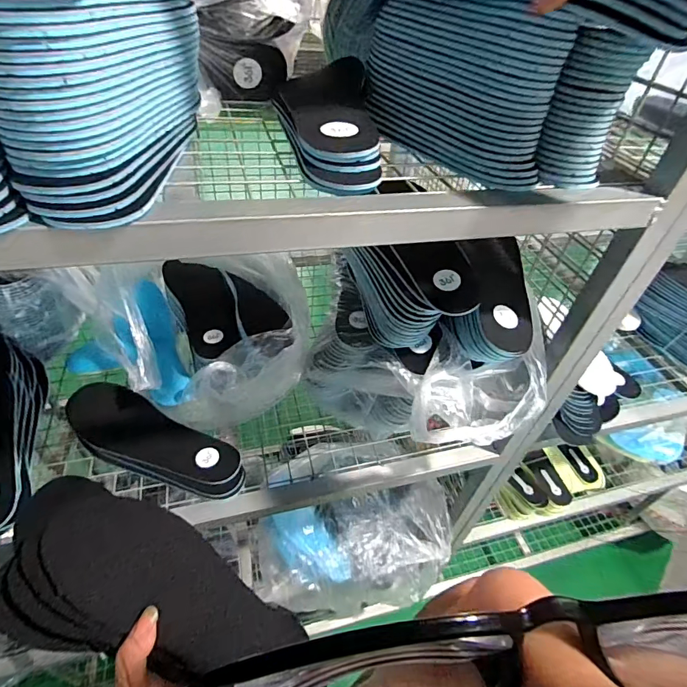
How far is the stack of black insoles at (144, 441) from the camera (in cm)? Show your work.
Opposite edges: (68, 399), (238, 493)
Actual size ≈ 24.5 cm
Size in pixels = √((238 − 68)² + (493 − 399)²) = 194 px
Focal length ≈ 420 px
Distance from the camera = focal length × actual size / size in pixels = 420 × 24.5 / 194 = 53.0 cm
